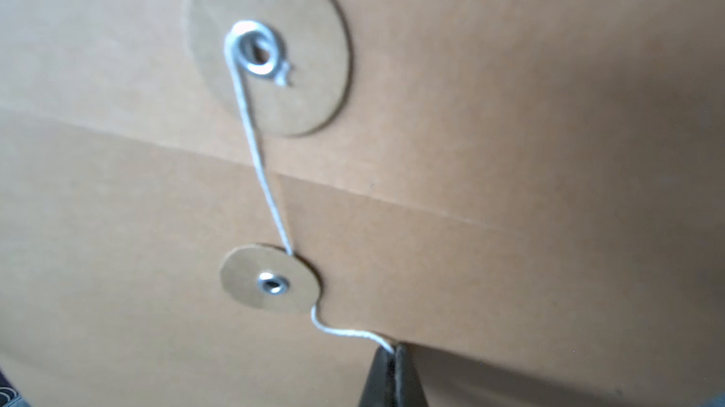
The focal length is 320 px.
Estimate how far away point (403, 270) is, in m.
0.08
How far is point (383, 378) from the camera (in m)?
0.08
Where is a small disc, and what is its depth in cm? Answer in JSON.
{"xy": [267, 278], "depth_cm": 8.3}
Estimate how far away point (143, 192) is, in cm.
7.4
